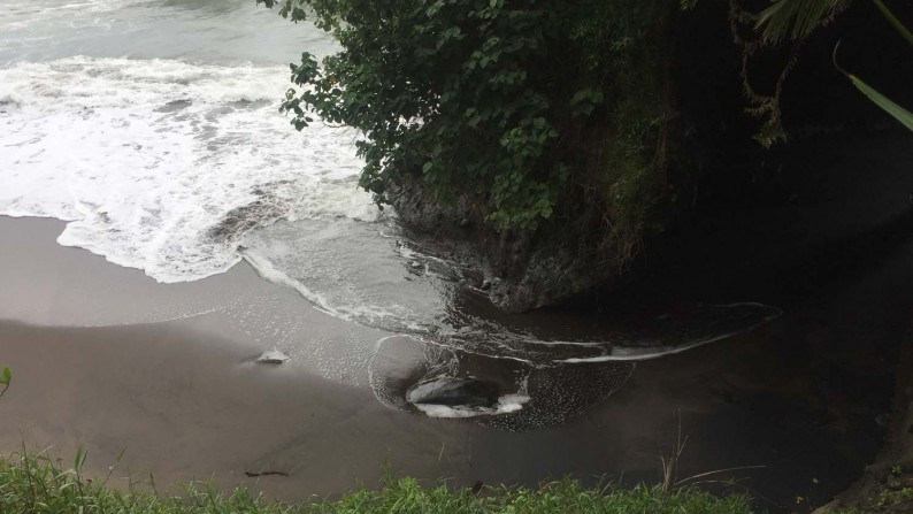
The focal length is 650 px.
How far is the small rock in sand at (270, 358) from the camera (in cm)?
674.2
